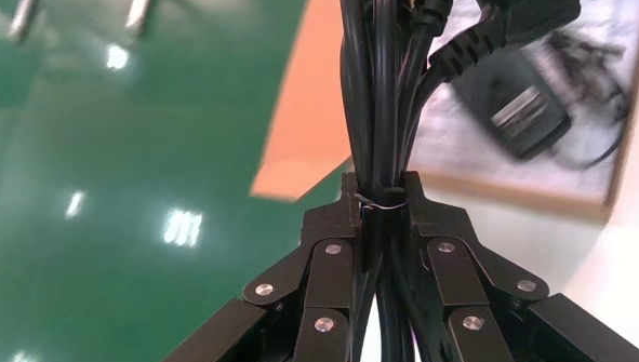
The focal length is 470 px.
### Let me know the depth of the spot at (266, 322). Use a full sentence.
The spot at (266, 322) is at a depth of 10.2 cm.

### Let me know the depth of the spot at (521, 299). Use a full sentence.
The spot at (521, 299) is at a depth of 10.0 cm.

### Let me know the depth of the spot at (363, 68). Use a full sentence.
The spot at (363, 68) is at a depth of 14.3 cm.

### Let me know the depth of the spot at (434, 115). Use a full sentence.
The spot at (434, 115) is at a depth of 39.2 cm.

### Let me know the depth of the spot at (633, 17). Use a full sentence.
The spot at (633, 17) is at a depth of 32.6 cm.

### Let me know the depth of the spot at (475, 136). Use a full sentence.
The spot at (475, 136) is at a depth of 36.7 cm.

